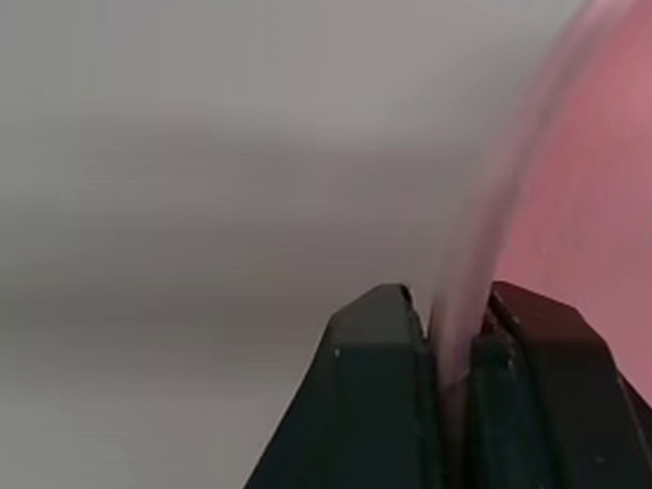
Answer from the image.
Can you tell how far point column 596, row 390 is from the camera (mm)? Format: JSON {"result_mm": 71}
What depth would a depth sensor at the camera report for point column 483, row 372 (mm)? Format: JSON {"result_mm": 74}
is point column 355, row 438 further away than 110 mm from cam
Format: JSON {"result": false}
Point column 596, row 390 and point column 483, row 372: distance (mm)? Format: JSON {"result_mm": 9}
